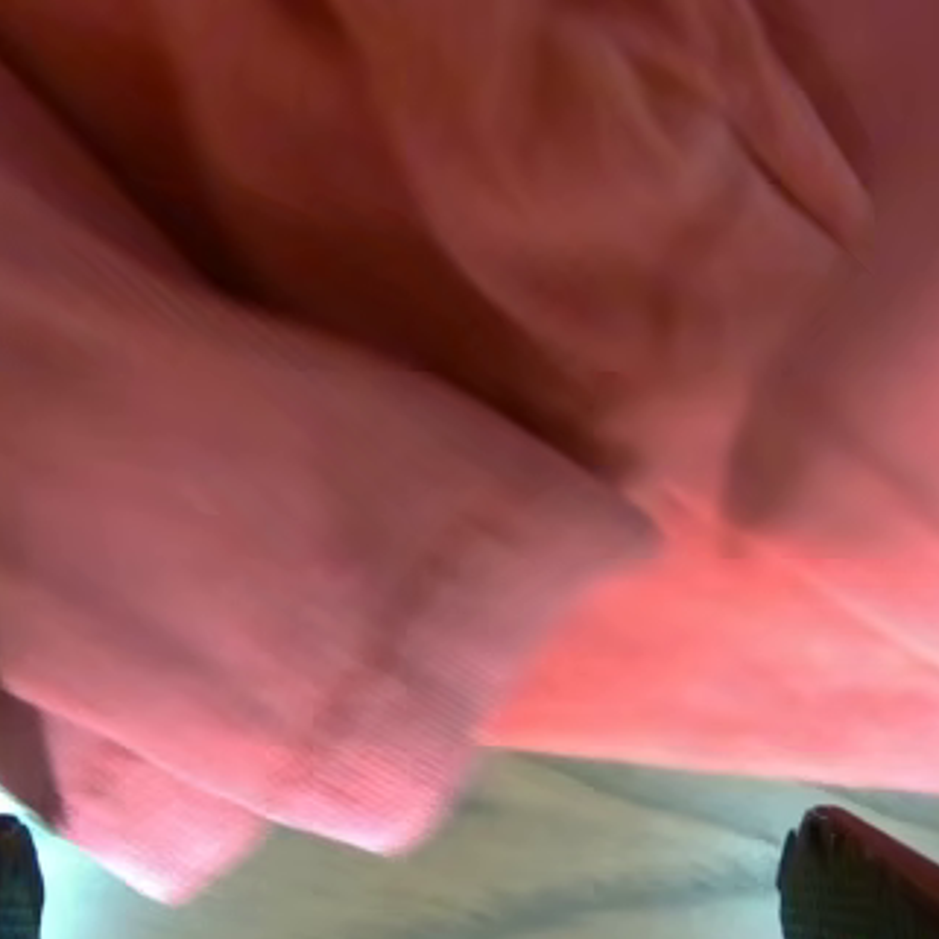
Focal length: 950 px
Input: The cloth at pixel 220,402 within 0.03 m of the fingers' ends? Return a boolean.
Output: false
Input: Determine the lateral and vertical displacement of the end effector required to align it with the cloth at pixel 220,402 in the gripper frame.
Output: 0.017 m left / 0.044 m up
